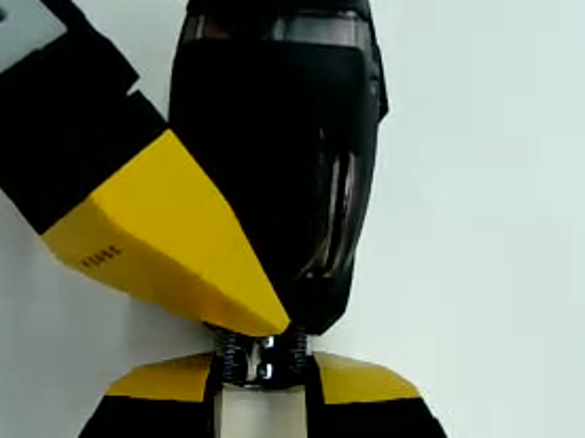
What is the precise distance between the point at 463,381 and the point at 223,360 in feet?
0.248

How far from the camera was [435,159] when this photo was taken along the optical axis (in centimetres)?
16.8

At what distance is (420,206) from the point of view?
0.159 metres

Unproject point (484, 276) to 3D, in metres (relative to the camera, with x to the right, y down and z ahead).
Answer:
(0.067, 0.022, 0.148)

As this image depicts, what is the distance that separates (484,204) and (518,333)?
50mm

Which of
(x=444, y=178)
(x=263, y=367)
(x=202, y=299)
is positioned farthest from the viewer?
(x=444, y=178)

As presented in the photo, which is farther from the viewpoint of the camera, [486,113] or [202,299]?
[486,113]

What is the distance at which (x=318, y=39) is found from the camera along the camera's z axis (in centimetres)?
8.0

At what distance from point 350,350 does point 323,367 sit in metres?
0.034

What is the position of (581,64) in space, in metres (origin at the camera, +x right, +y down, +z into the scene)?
(0.161, -0.076, 0.200)

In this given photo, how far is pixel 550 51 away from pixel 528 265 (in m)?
0.128

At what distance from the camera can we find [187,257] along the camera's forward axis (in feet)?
0.230

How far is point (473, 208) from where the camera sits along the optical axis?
15.9 cm

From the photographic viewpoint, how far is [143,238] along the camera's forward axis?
0.064m

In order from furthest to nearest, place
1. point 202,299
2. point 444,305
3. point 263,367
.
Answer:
1. point 444,305
2. point 263,367
3. point 202,299

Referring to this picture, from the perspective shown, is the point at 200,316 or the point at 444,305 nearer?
the point at 200,316

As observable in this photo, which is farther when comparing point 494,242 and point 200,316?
point 494,242

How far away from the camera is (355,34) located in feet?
0.266

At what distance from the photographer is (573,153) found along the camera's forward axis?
173 millimetres

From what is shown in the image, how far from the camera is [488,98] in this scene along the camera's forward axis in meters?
0.184

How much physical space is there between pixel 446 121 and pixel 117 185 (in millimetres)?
150

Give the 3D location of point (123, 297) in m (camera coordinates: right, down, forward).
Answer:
(-0.054, 0.027, 0.139)
